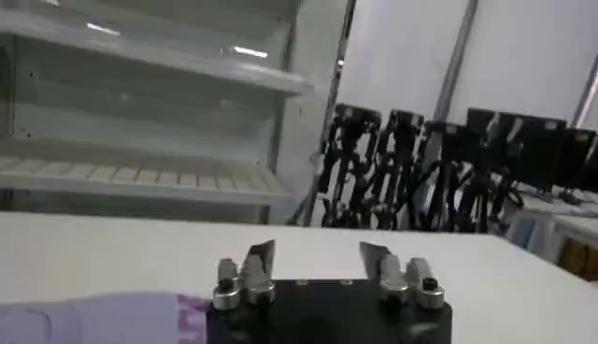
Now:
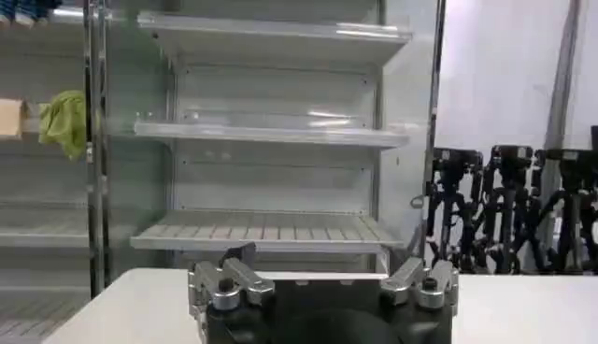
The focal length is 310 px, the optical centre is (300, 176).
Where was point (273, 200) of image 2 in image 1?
[157, 139]
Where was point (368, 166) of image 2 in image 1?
[270, 113]
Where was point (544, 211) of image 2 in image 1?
[423, 177]
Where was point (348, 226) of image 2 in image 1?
[243, 176]
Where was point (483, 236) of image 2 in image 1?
[371, 195]
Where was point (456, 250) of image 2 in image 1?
[346, 207]
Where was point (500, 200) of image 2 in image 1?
[390, 163]
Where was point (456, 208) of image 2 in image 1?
[351, 167]
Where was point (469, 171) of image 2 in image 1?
[367, 132]
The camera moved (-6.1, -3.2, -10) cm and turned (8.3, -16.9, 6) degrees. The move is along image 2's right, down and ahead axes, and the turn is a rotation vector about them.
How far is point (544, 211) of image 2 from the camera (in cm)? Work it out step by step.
Same point in image 1: (423, 177)
Lens distortion: small
Without the rotation = (423, 177) rotated by (-8.3, 16.9, -6) degrees = (551, 206)
Disparity in x = 551 - 544 = 7 px, too small to triangulate
Estimated depth ~ 134.4 cm
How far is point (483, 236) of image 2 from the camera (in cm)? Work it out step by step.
Same point in image 1: (371, 195)
Lens distortion: small
Without the rotation = (371, 195) rotated by (-8.3, 16.9, -6) degrees = (485, 232)
Disparity in y = 232 - 236 = -4 px, too small to triangulate
Estimated depth ~ 121.7 cm
